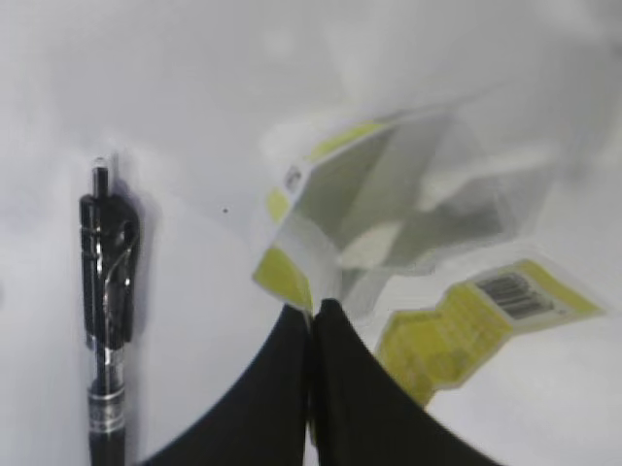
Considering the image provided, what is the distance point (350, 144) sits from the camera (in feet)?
0.444

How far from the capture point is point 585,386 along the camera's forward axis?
0.163m

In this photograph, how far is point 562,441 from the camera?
17.1cm

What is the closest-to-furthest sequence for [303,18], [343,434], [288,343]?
[343,434] → [288,343] → [303,18]

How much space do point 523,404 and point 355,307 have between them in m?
0.069

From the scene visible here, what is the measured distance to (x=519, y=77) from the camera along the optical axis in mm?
128

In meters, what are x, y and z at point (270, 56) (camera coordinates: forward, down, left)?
(0.127, -0.042, 0.011)

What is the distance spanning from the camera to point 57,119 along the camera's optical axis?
0.134 m

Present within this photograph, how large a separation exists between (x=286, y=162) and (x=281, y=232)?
0.022m

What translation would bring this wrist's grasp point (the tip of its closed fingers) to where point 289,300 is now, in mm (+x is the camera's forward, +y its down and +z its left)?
(31, 2, 7)

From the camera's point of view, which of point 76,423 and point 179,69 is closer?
point 179,69

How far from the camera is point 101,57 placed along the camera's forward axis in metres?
0.128

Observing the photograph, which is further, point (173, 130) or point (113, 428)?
point (113, 428)

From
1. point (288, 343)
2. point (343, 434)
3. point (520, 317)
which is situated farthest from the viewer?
point (520, 317)

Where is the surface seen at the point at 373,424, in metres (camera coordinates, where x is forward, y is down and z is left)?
(0.068, 0.030, -0.009)

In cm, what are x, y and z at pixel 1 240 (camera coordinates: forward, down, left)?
(14.7, 0.8, 9.5)

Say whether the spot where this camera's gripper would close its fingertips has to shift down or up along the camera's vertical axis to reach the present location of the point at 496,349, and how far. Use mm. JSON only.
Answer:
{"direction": "down", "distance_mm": 19}

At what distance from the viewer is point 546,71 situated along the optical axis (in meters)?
0.127

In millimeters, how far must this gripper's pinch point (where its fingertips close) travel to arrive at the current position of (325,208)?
36

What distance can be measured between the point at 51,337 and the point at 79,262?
1.22 inches

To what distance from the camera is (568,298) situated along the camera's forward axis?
0.152 meters

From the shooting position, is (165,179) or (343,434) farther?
(165,179)

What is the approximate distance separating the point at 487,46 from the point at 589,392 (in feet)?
0.400

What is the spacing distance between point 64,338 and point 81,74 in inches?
3.41

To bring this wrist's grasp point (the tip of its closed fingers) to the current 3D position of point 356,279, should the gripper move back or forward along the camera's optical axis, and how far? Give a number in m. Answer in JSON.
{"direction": "forward", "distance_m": 0.031}

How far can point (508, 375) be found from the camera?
6.38 inches

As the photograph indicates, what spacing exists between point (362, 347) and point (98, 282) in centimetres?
8.7
